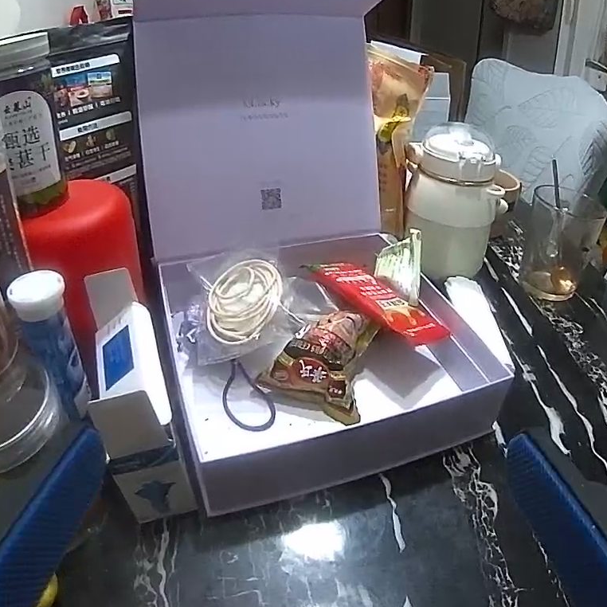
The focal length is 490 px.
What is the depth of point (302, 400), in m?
0.368
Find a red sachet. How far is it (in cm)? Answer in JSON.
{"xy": [350, 283], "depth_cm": 40.7}
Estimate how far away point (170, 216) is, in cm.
41.8
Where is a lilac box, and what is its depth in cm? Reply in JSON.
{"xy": [252, 83], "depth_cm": 41.6}
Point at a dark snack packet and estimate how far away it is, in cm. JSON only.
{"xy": [314, 366], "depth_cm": 34.8}
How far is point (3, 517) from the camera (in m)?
0.071
